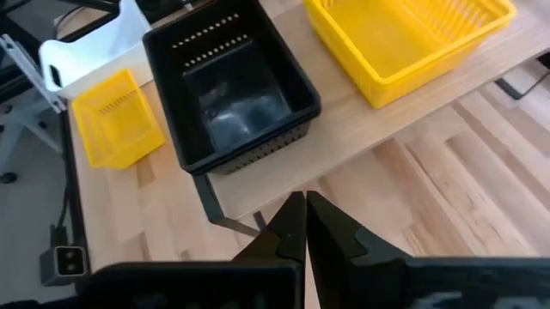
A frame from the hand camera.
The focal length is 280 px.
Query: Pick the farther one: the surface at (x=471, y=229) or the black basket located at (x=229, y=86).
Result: My answer is the surface at (x=471, y=229).
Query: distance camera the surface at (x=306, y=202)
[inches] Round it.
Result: 4 inches from the camera.
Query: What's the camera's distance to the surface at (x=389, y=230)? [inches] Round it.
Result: I'd say 14 inches.
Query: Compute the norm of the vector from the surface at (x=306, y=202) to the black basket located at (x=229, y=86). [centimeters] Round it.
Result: About 22 centimeters.
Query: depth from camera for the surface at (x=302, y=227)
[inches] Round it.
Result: It's 3 inches away.
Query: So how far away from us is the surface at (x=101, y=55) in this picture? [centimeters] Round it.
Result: It's 57 centimeters away.
